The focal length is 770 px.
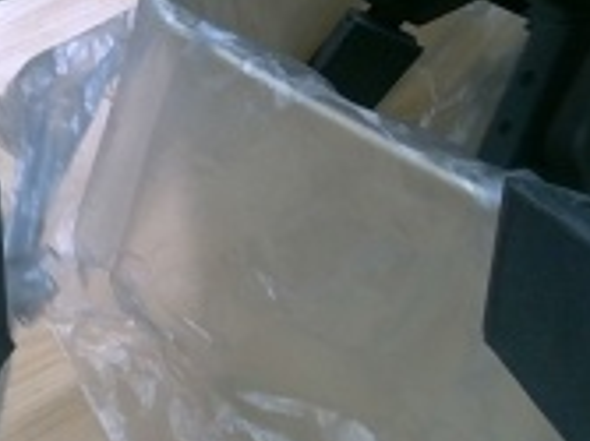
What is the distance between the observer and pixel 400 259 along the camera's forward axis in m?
0.13

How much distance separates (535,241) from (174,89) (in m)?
0.09

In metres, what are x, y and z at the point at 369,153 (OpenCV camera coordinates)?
(0.011, -0.011, 0.125)

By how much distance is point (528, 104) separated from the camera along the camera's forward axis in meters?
0.16

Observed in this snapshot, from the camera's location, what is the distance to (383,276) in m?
0.14

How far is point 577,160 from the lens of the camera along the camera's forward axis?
0.507 feet

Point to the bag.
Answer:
[266,347]

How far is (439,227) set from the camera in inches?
4.78

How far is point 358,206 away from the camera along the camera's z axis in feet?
0.43

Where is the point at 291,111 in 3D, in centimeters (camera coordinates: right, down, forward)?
(-0.1, -1.9, 13.5)

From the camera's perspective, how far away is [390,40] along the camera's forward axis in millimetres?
216

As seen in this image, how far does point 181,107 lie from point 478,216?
2.63 inches

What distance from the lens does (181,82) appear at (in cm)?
15.1
